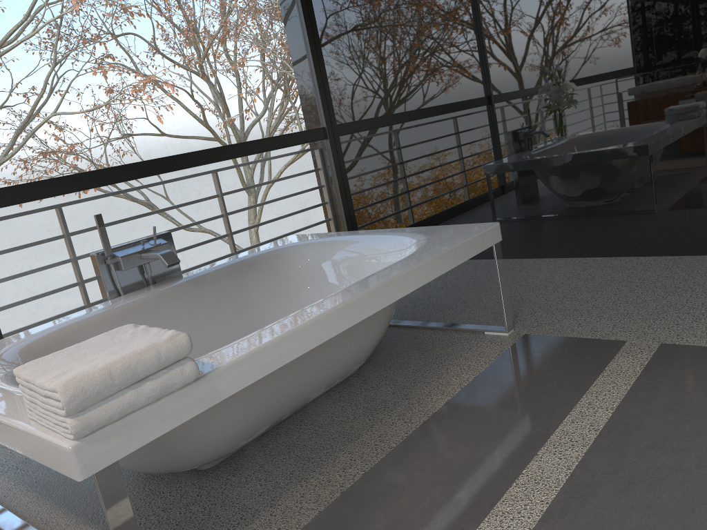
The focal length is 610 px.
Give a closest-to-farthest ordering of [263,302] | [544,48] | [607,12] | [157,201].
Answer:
[263,302] → [607,12] → [544,48] → [157,201]

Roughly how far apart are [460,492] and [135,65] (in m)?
16.7

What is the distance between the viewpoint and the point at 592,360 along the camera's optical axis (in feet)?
7.60

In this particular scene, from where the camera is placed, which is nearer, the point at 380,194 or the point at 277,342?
the point at 277,342

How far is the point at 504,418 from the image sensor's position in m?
2.03

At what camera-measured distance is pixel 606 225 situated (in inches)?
140

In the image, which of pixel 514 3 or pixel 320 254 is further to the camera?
pixel 514 3

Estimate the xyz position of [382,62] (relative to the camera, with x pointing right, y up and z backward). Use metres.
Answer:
(0.20, 1.35, -4.21)

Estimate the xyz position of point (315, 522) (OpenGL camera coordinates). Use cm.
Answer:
(-11, -72, -168)

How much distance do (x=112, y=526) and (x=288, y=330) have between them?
65 centimetres

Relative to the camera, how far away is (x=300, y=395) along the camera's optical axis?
2.22m

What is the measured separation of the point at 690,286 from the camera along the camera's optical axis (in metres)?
2.88

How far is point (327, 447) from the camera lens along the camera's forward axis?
2.07 m

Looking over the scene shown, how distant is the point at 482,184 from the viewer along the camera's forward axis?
3.99 meters

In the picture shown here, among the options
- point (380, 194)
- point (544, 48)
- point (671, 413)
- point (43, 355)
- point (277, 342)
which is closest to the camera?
point (277, 342)

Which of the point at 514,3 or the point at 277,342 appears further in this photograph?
the point at 514,3

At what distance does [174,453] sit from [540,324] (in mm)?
1696

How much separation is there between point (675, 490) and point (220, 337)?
1926mm

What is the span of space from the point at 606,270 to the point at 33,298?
193 inches

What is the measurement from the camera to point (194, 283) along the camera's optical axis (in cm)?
284

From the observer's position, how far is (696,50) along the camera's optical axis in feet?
9.95

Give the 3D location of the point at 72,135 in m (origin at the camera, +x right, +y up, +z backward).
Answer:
(-2.12, 0.93, -4.62)

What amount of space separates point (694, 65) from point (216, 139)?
15.2 m
